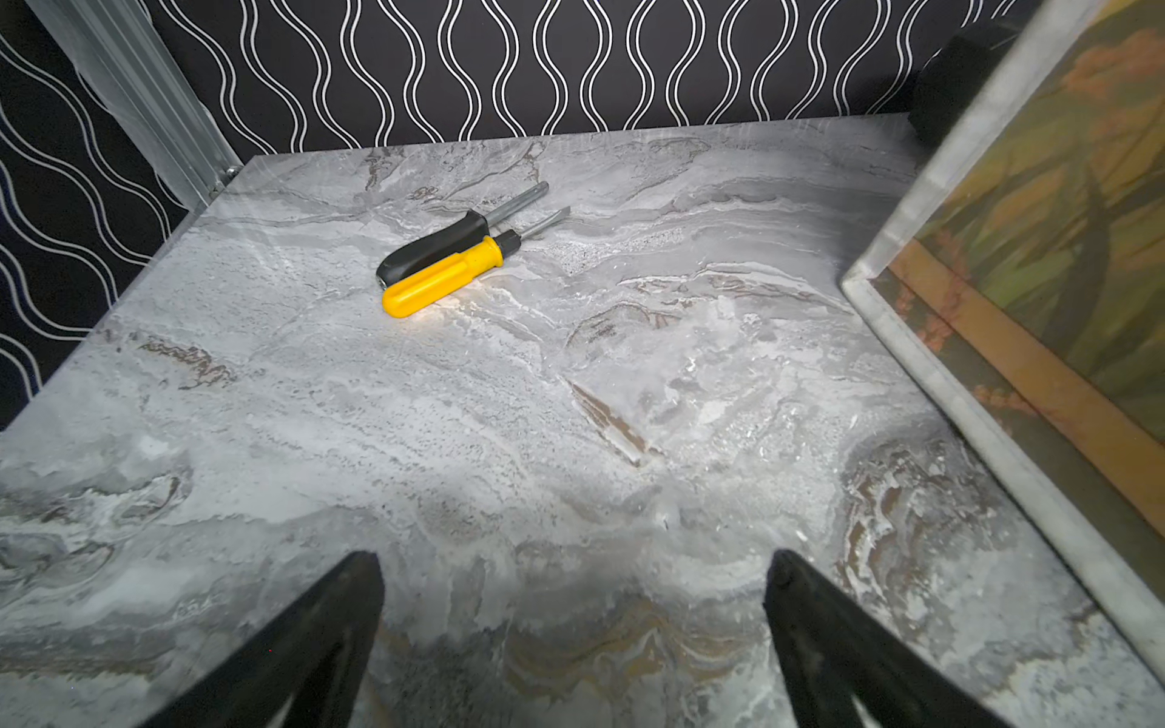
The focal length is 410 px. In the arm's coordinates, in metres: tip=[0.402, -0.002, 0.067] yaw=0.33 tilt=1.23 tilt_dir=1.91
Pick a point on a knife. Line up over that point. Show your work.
Knife: at (442, 278)
Going straight down, the gripper lands at: (578, 634)
Gap right in the picture ~ -0.079 m
Gap up in the picture ~ 0.162 m
Picture right, in the arm's axes = (cos(yaw), sin(yaw)) = (cos(0.33), sin(0.33)) = (0.946, 0.324)
Picture up, in the arm's axes = (-sin(yaw), cos(yaw)) = (-0.324, 0.946)
Move = gap right * picture right + gap up * picture up = -0.079 * (0.946, 0.324) + 0.162 * (-0.324, 0.946) = (-0.127, 0.128) m
Goal = tip + move = (0.402, -0.002) + (-0.127, 0.128) = (0.275, 0.126) m
Distance to move = sqrt((-0.127)**2 + 0.128**2) = 0.180 m
Already lined up (within 0.02 m)? 0.180 >= 0.02, so no
